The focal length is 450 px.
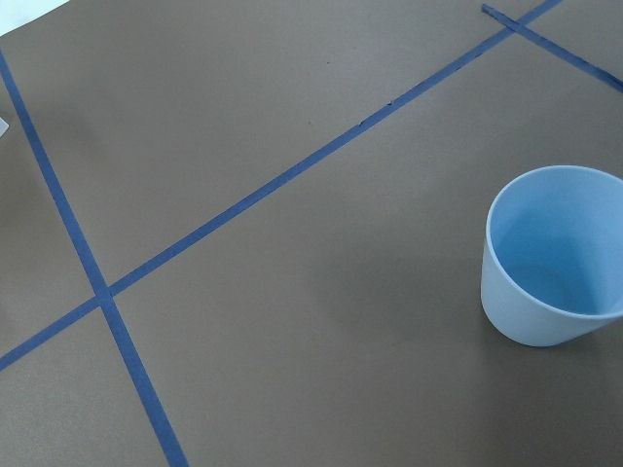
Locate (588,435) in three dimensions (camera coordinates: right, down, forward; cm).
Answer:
(14.4, 10.4, 23.4)

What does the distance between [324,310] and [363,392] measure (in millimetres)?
56

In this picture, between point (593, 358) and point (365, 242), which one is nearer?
point (593, 358)

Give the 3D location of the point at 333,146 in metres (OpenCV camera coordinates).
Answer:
(0.017, -0.071, 0.358)

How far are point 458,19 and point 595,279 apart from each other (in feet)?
0.888

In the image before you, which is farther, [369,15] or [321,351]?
[369,15]

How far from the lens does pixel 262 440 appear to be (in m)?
0.261

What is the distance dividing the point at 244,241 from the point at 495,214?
0.575ft

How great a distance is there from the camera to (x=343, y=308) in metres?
0.291

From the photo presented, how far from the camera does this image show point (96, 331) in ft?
1.028

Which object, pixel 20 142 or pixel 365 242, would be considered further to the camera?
pixel 20 142

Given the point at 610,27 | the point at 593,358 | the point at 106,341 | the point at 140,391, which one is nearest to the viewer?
the point at 593,358

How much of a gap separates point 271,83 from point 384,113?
11.0 centimetres

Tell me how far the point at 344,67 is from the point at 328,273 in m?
0.199

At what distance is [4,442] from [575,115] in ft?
1.479

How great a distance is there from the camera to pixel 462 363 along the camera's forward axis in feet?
0.859

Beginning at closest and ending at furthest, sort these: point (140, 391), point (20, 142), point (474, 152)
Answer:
point (140, 391), point (474, 152), point (20, 142)

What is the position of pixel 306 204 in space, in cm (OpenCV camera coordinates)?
(-0.4, -2.3, 33.5)

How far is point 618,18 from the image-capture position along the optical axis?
0.373m

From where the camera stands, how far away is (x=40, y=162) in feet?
1.331

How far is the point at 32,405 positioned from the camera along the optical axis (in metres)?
0.295

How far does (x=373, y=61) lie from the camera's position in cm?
39.7

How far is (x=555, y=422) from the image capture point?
0.786 ft
